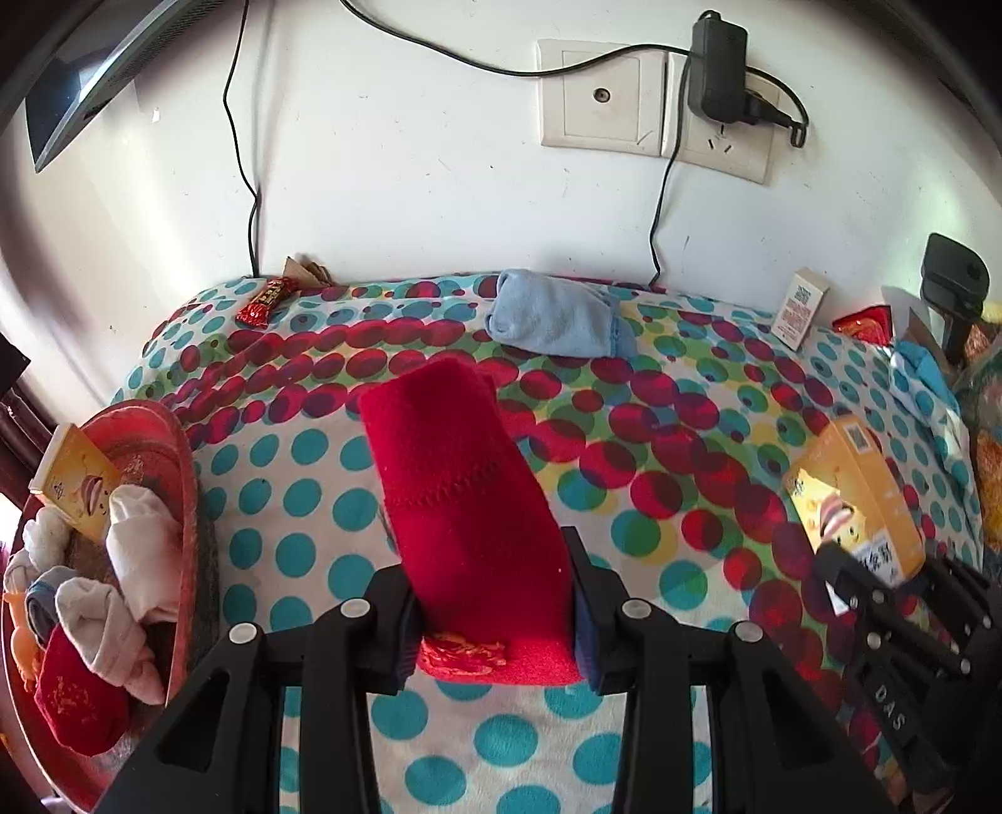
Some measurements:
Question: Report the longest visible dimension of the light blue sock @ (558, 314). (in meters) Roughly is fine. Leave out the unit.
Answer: 0.09

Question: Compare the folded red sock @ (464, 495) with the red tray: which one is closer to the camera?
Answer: folded red sock

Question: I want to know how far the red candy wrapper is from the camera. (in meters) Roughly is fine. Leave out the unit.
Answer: 0.29

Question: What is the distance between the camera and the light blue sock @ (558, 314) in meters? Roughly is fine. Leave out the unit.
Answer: 0.23

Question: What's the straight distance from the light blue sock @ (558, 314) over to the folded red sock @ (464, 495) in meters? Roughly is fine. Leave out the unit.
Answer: 0.17

